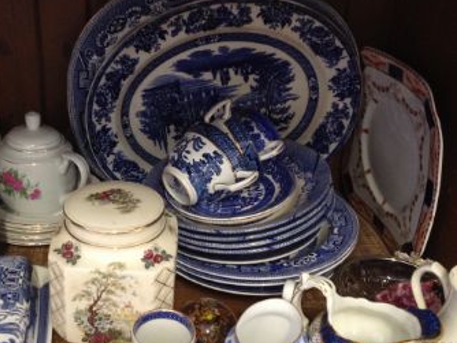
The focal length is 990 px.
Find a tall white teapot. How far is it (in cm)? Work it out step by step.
Pixel: (36, 168)
Edges: (14, 127), (59, 219)
Size in pixels = √((59 − 14)² + (219 − 127)²) = 102 px
Actual size ≈ 11.3 cm
Distance from the camera = focal length × actual size ÷ size in pixels = 990 × 11.3 ÷ 102 = 109.7 cm
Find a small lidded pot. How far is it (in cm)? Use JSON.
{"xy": [111, 263], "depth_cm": 92.0}
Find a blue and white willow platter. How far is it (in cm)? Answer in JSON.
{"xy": [155, 7], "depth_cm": 110.3}
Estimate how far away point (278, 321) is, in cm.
91.1
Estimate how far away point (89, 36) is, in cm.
110.0
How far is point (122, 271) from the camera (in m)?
0.92
